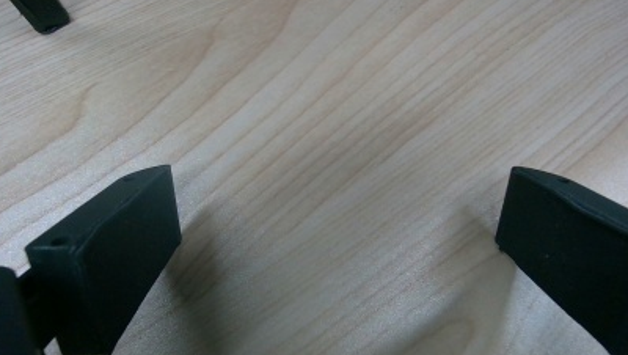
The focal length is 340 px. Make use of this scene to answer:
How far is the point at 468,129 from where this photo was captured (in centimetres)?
15.5

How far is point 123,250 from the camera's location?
0.075 m

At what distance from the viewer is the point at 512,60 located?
0.170m

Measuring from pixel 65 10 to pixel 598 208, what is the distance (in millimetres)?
222

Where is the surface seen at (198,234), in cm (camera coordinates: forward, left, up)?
(13.7, 4.7, -2.3)

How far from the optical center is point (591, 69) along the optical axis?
0.170 m

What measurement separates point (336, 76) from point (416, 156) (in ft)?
0.174

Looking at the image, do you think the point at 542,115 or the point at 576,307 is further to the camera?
the point at 542,115

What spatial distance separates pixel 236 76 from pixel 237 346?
116mm

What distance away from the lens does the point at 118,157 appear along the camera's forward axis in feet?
0.472

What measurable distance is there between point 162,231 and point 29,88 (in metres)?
0.122

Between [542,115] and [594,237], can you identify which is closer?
[594,237]

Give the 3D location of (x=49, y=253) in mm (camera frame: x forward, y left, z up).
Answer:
(61, 49, -14)

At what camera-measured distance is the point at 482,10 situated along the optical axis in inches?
7.09

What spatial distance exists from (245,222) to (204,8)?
0.369 feet

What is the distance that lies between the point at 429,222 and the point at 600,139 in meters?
0.093

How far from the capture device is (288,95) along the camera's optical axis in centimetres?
15.7

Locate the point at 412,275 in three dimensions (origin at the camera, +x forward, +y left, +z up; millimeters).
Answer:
(137, -39, -39)

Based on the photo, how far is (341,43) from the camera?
0.551 feet

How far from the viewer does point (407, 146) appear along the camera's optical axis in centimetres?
15.1

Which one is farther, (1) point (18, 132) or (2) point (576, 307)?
(1) point (18, 132)
